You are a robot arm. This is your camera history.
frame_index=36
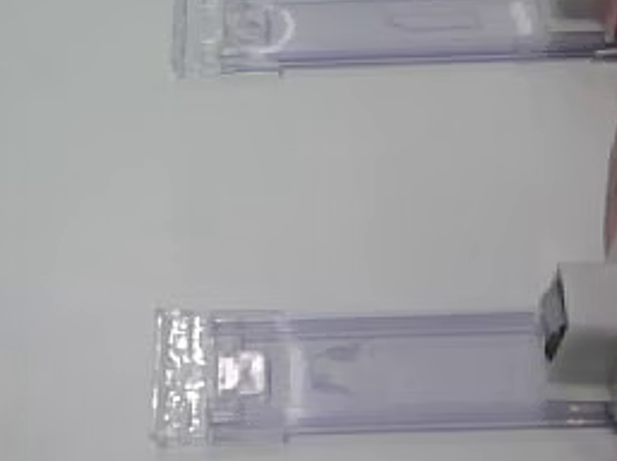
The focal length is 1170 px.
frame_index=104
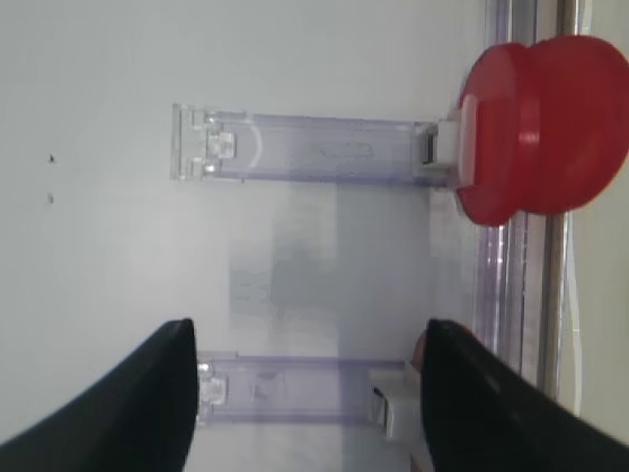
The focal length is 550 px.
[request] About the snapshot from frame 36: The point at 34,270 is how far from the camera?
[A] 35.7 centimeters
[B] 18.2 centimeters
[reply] A
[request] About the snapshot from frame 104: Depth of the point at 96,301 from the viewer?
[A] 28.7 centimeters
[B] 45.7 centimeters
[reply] A
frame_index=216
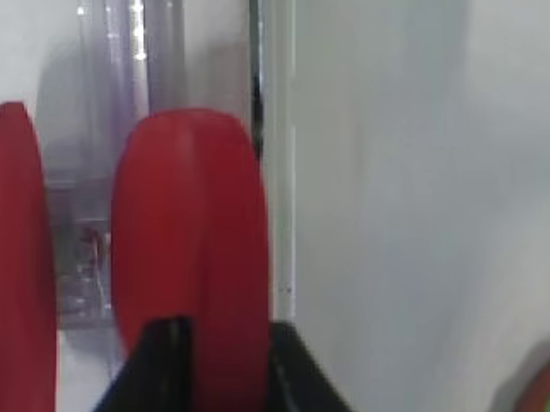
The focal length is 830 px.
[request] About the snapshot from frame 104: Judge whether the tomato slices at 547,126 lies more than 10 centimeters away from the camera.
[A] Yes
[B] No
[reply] A
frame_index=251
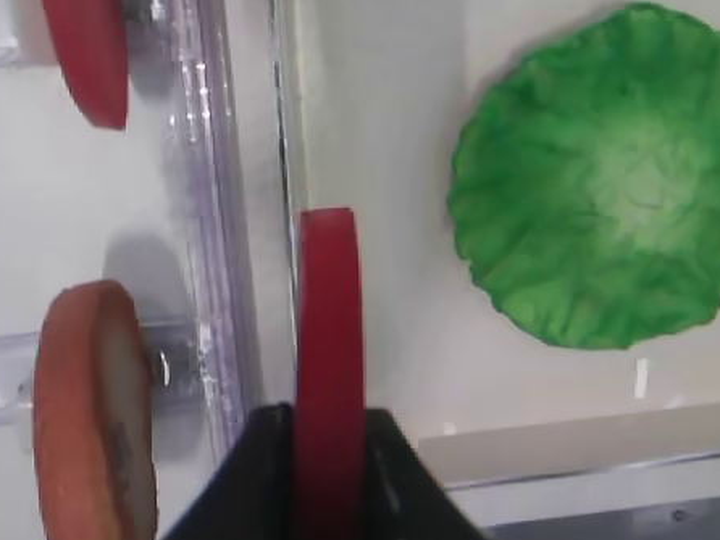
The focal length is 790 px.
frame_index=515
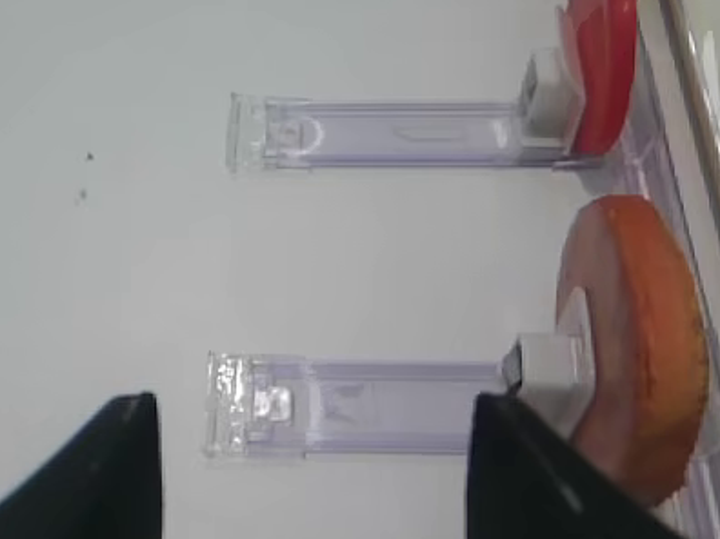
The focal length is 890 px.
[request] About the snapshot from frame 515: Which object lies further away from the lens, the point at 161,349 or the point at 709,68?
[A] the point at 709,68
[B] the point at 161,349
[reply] A
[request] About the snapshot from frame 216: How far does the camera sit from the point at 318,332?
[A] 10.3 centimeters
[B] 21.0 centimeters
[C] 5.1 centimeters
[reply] B
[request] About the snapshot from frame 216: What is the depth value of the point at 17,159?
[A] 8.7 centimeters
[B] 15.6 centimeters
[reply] B
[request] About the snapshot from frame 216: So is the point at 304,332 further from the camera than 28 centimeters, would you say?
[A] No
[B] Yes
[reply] A
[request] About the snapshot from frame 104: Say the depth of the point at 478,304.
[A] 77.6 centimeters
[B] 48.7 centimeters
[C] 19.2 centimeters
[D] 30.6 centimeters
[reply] D
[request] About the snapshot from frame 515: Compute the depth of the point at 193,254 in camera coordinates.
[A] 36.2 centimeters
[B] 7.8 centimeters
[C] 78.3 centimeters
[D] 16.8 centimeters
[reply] A
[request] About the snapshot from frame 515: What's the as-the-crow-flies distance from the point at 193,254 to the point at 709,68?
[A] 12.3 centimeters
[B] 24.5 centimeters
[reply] B
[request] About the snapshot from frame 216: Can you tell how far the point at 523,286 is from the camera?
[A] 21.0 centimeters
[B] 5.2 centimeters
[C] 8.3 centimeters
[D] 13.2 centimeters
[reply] A
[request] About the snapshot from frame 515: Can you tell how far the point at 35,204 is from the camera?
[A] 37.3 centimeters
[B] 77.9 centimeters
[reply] A
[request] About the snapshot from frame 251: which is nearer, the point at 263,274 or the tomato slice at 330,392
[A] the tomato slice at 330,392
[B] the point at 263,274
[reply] A
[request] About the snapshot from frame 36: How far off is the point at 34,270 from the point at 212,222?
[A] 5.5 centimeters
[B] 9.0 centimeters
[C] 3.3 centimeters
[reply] A
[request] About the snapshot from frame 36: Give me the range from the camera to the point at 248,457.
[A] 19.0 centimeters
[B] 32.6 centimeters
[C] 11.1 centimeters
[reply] B
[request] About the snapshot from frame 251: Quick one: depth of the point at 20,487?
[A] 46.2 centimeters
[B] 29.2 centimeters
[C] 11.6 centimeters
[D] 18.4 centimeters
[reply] B
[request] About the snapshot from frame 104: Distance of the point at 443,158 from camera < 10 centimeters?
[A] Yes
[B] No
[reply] B
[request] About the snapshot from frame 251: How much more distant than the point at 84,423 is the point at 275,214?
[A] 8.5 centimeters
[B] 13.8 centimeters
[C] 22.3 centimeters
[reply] A
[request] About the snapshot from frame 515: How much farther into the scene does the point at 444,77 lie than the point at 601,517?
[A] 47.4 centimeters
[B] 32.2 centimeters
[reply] B
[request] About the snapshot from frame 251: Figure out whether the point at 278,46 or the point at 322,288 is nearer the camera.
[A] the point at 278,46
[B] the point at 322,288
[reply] B
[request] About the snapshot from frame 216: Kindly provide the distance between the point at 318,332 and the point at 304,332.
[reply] 0.3 centimeters.
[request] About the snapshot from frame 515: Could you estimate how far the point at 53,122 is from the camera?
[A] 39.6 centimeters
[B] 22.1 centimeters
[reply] A
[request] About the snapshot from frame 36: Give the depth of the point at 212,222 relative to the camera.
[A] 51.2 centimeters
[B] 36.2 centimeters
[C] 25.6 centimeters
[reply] B
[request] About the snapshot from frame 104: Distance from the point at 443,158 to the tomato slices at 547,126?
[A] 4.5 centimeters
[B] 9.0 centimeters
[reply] A
